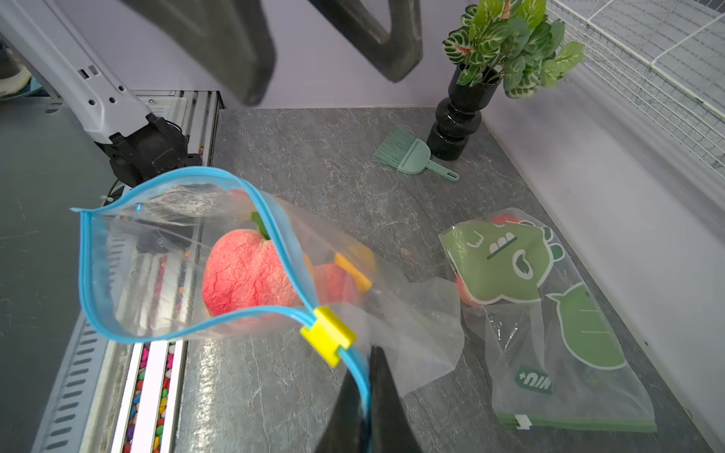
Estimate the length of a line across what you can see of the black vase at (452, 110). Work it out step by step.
Real span ≈ 9.9 cm
Endpoints: (438, 104), (480, 123)
Apparent span = √((480 - 438)² + (123 - 104)²) = 46 px
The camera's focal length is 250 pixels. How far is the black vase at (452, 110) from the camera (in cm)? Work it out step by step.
Depth = focal length × real span / apparent span = 250 × 9.9 / 46 = 53.8 cm
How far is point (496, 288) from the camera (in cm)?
37.5
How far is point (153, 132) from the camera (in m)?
0.326
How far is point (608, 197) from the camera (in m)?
0.488
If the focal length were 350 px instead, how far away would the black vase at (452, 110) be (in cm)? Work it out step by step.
Depth = focal length × real span / apparent span = 350 × 9.9 / 46 = 75.3 cm
